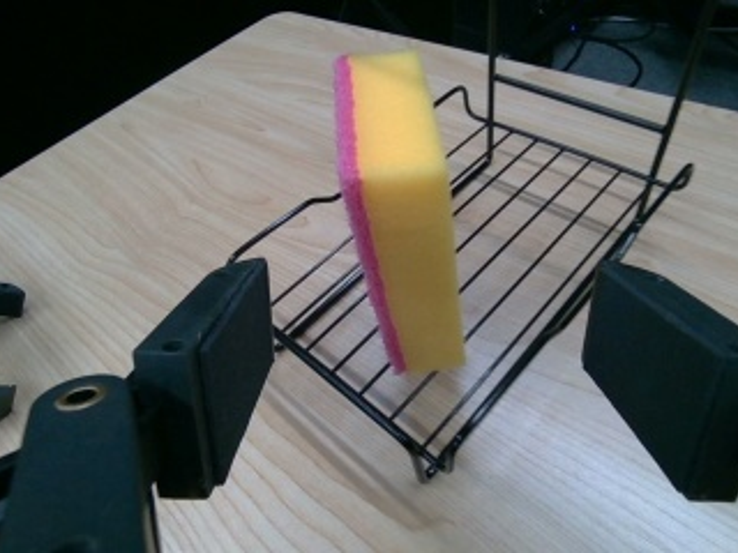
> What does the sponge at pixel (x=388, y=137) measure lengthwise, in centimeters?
Probably 12 centimeters.
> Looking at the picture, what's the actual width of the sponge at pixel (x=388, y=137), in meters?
About 0.03 meters across.
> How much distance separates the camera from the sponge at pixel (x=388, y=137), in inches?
It's about 5 inches away.
